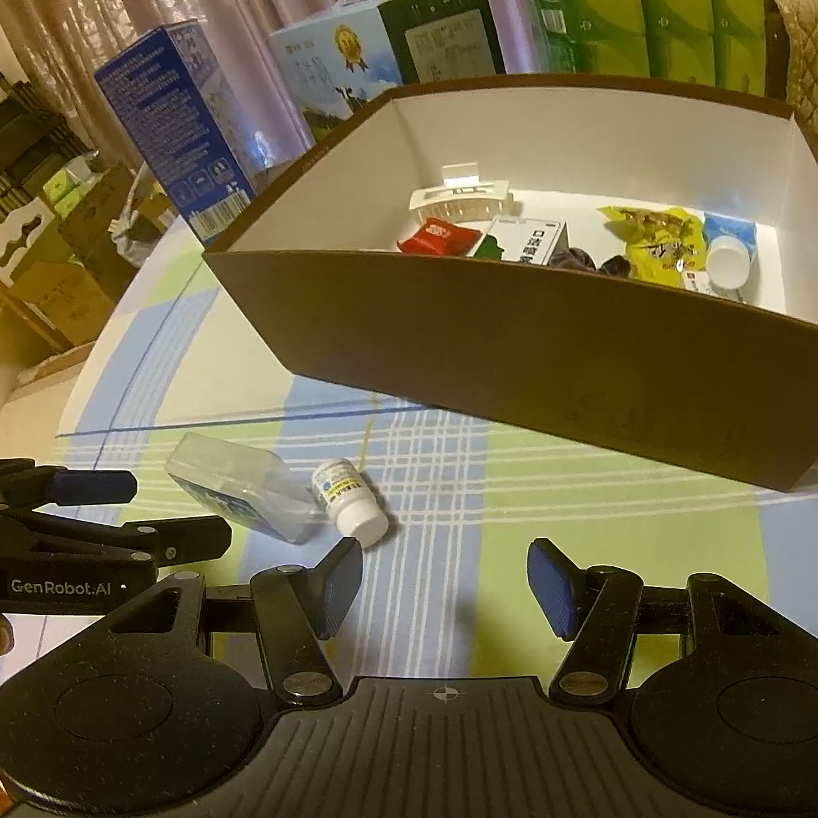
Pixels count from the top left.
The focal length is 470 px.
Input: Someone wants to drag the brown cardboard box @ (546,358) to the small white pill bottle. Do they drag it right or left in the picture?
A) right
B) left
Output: B
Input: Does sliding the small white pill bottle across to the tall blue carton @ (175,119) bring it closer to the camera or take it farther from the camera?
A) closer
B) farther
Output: B
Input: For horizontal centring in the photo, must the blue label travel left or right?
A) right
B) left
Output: A
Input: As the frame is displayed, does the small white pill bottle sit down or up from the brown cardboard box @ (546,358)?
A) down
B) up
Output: A
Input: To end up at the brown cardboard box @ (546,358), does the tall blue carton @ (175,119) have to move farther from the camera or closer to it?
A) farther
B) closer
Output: B
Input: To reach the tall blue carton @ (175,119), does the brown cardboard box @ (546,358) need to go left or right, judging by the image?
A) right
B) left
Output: B
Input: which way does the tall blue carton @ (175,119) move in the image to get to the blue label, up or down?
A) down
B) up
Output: A
